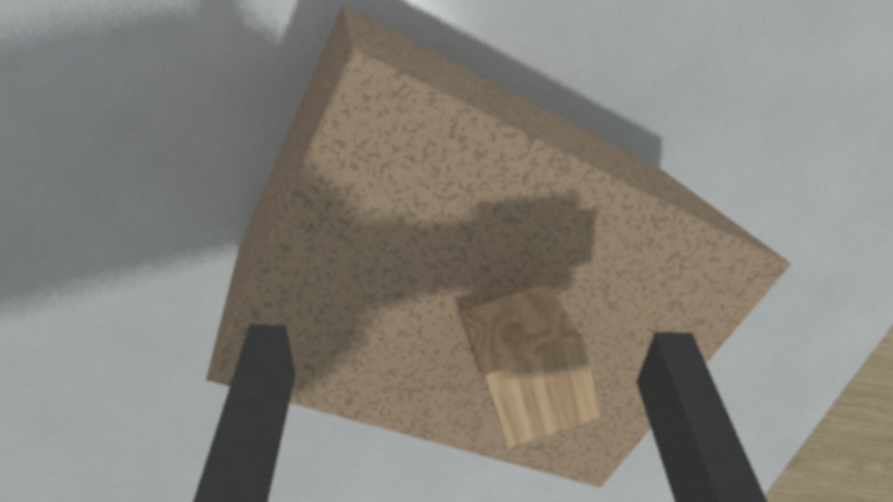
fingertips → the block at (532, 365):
2.5 centimetres.
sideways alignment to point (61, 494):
Left 19.1 centimetres.
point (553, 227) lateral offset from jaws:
Right 2.6 centimetres.
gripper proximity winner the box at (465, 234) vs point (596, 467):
The box at (465, 234).
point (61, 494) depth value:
30.2 centimetres.
